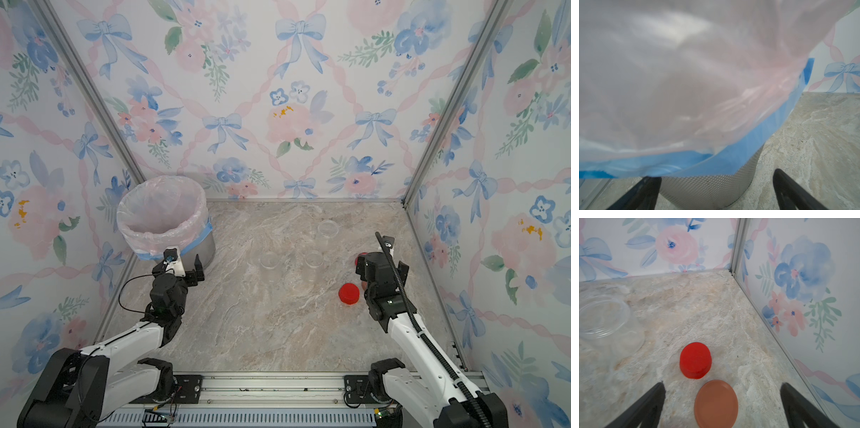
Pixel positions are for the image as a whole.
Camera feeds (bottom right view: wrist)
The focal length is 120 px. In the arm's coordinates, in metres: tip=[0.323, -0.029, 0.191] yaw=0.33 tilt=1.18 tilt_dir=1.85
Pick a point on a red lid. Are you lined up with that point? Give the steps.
Red lid: at (695, 359)
Spot straight below the gripper: (712, 413)
Error right in the image ≈ -0.044 m
Error up in the image ≈ 0.083 m
Image right, in the arm's axes = (cos(yaw), sin(yaw)) = (cos(0.33), sin(0.33)) = (0.946, 0.324)
Image up, in the arm's axes = (-sin(yaw), cos(yaw)) = (-0.324, 0.946)
Move = error right · image right + error up · image up = -0.044 · (0.946, 0.324) + 0.083 · (-0.324, 0.946) = (-0.069, 0.064) m
Goal = tip + move = (0.323, -0.029) + (-0.069, 0.064) = (0.254, 0.035) m
Length of the move = √((-0.069)² + 0.064²) = 0.094 m
Lined up (within 0.02 m)? 0.094 ≥ 0.02, so no
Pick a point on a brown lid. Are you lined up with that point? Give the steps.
Brown lid: at (716, 402)
Spot straight below the gripper: (712, 413)
Error right in the image ≈ 0.005 m
Error up in the image ≈ 0.014 m
Image right, in the arm's axes = (cos(yaw), sin(yaw)) = (cos(0.33), sin(0.33)) = (0.946, 0.324)
Image up, in the arm's axes = (-sin(yaw), cos(yaw)) = (-0.324, 0.946)
Move = error right · image right + error up · image up = 0.005 · (0.946, 0.324) + 0.014 · (-0.324, 0.946) = (0.000, 0.015) m
Goal = tip + move = (0.323, -0.029) + (0.000, 0.015) = (0.323, -0.014) m
Length of the move = √(0.000² + 0.015²) = 0.015 m
Lined up (within 0.02 m)? 0.015 < 0.02, so yes
